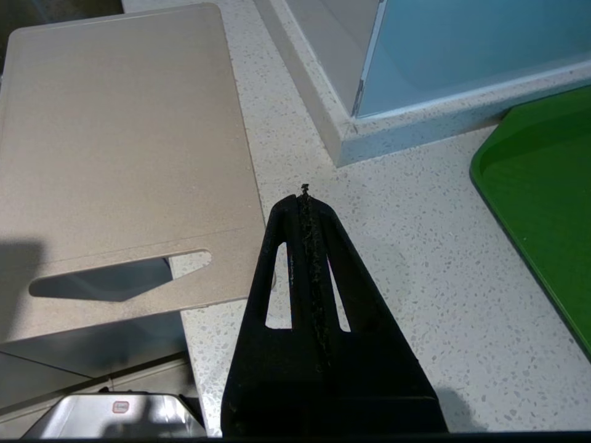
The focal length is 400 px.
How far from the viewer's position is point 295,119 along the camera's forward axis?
0.410 meters

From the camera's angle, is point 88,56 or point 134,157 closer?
point 134,157

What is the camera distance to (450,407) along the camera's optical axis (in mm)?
292

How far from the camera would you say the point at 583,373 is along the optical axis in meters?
0.311

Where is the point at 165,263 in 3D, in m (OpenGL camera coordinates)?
(-0.114, -0.036, -0.333)

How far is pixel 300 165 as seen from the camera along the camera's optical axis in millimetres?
386

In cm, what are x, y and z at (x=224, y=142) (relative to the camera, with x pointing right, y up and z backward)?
(-7.2, 7.9, -39.0)

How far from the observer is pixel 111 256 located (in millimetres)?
325

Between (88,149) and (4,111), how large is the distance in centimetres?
11.2

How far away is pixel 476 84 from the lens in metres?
0.368

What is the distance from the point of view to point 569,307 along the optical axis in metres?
0.330

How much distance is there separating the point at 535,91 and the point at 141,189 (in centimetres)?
38.2

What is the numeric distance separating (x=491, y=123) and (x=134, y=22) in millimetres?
418

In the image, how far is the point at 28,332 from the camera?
29.0 centimetres

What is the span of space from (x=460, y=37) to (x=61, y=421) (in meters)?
0.992

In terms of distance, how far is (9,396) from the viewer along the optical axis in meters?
0.852

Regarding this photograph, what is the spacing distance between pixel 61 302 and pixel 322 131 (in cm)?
27.8

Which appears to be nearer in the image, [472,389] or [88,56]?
[472,389]

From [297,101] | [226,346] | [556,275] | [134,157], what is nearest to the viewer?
[226,346]

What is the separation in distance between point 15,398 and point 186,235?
903mm

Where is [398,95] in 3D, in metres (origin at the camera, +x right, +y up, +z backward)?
(0.087, 0.108, -0.346)

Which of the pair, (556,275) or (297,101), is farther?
(297,101)

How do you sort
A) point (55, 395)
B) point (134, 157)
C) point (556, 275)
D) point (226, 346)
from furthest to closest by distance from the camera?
point (55, 395)
point (134, 157)
point (556, 275)
point (226, 346)
